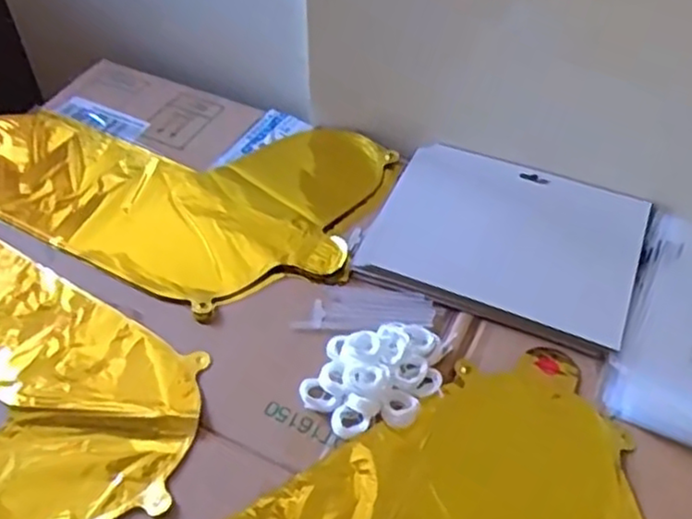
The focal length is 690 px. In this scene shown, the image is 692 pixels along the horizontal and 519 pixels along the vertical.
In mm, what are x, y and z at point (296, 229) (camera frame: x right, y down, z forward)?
(-42, -25, 585)

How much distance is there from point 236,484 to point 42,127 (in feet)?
1.485

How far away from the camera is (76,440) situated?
456 mm

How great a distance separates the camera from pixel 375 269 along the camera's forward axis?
558 mm

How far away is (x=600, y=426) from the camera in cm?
47.5

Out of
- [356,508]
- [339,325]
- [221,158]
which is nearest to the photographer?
[356,508]

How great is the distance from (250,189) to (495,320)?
247 millimetres

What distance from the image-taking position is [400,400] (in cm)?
47.4

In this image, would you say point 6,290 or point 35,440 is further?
point 6,290

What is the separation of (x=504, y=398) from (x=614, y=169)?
1.025 feet

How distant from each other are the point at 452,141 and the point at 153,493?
16.38 inches

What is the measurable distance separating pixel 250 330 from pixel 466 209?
8.73 inches

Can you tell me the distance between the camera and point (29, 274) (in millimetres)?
552

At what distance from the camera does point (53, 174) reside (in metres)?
0.638

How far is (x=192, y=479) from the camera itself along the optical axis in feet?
1.448

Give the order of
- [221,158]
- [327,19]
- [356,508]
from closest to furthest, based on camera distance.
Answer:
[356,508] → [327,19] → [221,158]

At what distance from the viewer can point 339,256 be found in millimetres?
565

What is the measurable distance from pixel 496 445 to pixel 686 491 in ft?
0.400

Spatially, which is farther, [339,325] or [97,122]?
[97,122]

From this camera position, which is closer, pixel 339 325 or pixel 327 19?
pixel 339 325

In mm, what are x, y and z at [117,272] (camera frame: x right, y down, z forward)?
(-186, 11, 556)

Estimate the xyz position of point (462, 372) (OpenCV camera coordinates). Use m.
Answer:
(0.083, 0.081, 0.496)

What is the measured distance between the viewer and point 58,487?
17.11 inches
